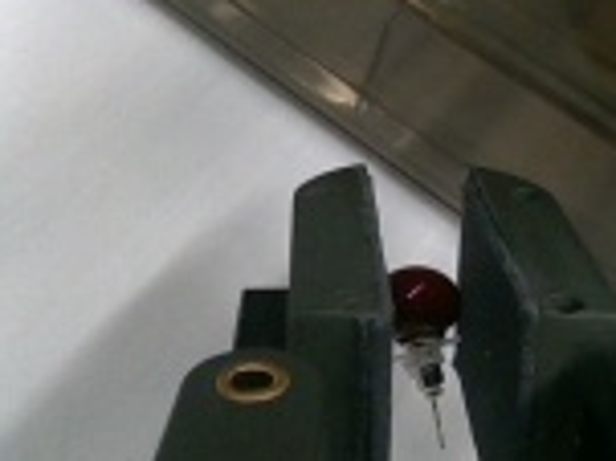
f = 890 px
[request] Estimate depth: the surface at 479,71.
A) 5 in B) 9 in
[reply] A
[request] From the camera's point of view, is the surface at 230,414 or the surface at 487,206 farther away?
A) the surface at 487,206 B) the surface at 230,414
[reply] A
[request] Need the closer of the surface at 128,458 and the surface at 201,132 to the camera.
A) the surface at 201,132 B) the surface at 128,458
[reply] B
